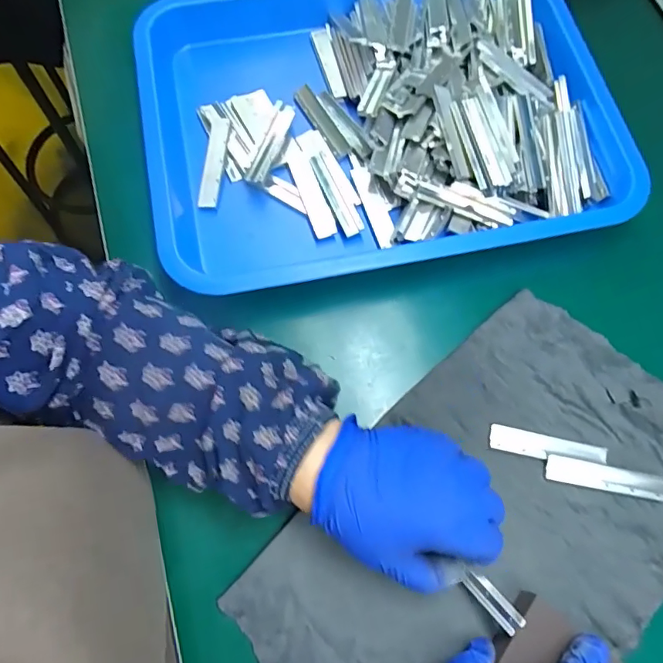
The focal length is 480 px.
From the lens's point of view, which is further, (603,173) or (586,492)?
(603,173)

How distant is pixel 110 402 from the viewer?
27.7 centimetres

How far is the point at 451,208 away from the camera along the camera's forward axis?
0.392 metres

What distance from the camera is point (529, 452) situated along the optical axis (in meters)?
0.330

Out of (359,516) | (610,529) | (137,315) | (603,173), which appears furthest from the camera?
(603,173)

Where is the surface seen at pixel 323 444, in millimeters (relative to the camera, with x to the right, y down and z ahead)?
(-4, 64, 265)

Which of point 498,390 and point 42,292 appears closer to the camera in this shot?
point 42,292

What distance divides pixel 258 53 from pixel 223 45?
0.109 ft

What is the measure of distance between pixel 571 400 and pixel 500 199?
169 millimetres

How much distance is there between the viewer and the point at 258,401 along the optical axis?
0.268 m

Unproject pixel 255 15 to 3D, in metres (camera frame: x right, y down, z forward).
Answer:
(-0.070, -0.292, 0.472)

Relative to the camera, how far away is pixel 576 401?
348 mm

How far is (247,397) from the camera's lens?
0.874 feet

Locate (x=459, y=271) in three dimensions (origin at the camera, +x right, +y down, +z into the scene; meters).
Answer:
(0.099, -0.045, 0.373)

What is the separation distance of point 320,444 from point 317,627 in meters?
0.124

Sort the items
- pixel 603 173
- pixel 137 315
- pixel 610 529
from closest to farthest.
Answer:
pixel 137 315
pixel 610 529
pixel 603 173

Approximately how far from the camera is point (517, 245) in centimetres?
36.6

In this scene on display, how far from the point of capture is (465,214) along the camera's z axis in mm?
396

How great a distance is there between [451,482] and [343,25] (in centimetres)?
42.6

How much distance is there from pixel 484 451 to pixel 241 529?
0.176 m

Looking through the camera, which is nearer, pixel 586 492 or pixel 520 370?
pixel 586 492

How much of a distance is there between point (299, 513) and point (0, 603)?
0.167 metres

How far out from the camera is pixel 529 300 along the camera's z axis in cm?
37.2
